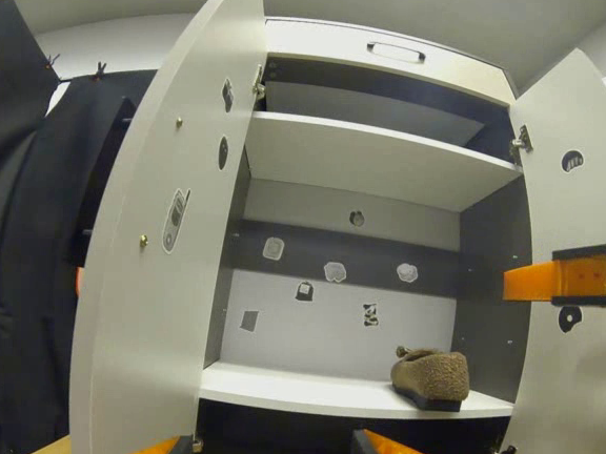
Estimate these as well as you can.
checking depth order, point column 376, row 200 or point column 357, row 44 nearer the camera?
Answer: point column 357, row 44
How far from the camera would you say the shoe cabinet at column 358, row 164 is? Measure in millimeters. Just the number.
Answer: 656
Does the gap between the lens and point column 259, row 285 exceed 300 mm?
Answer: yes
